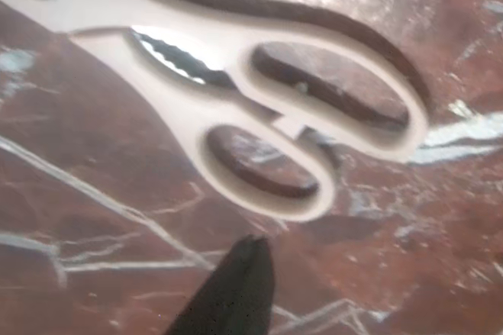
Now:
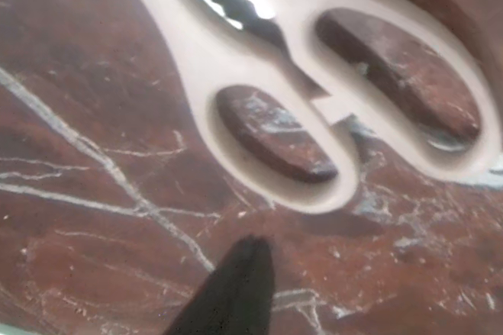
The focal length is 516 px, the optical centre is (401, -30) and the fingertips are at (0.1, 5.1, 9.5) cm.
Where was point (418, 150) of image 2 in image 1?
[367, 141]
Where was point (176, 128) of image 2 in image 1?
[190, 180]
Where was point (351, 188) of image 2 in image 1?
[332, 190]
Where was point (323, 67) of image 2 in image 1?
[268, 93]
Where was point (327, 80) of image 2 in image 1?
[275, 103]
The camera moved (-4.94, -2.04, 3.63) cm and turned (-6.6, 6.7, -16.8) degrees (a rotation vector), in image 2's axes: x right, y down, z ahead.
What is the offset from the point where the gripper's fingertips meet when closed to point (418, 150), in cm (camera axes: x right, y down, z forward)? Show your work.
In image 1: (367, 141)
Lens distortion: small
With the camera's turn undone = (367, 141) rotated by (6.6, -6.7, 16.8) degrees = (269, 55)
Disparity in x = 269 - 418 = -149 px
Pixels from centre = 269 - 401 = -132 px
Depth = (focal length * move right - pixels from centre * move ahead) / disparity = (516 * (-4.94) - (-132) * 3.63) / (-149) = (-2549.04 - (-479.16)) / (-149) = -2069.88 / (-149) = 13.9 cm
Right of the camera: about 0.5 cm
Down from the camera: about 4.5 cm
Offset = (right, down, depth) - fingertips = (0.5, 4.5, 13.9) - (0.1, 5.1, 9.5) = (0.4, -0.6, 4.4) cm
Between the fingers? no
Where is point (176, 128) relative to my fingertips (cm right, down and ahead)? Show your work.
In image 1: (190, 180)
Lens distortion: small
With the camera's turn undone = (190, 180) rotated by (6.6, -6.7, 16.8) degrees = (79, 45)
Disparity in x = 79 - 176 = -97 px
Pixels from centre = 79 - 401 = -322 px
Depth = (focal length * move right - pixels from centre * move ahead) / disparity = (516 * (-4.94) - (-322) * 3.63) / (-97) = (-2549.04 - (-1168.86)) / (-97) = -1380.18 / (-97) = 14.2 cm
Right of the camera: about -6.2 cm
Down from the camera: about 4.1 cm
Offset = (right, down, depth) - fingertips = (-6.2, 4.1, 14.2) - (0.1, 5.1, 9.5) = (-6.3, -1.0, 4.7) cm
Between the fingers? no
